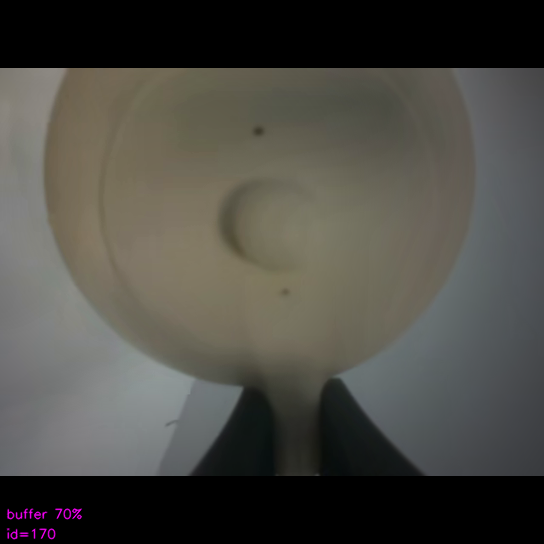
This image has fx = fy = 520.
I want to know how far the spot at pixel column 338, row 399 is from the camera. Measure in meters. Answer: 0.105 m
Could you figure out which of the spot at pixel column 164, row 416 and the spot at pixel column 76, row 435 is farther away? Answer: the spot at pixel column 164, row 416
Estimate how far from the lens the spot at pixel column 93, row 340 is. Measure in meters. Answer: 0.210 m
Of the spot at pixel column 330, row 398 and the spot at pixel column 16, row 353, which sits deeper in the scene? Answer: the spot at pixel column 16, row 353
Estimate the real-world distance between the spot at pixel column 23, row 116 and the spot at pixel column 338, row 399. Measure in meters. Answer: 0.118 m
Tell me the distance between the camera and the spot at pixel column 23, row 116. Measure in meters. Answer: 0.148 m
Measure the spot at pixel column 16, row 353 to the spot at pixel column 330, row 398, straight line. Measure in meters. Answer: 0.129 m
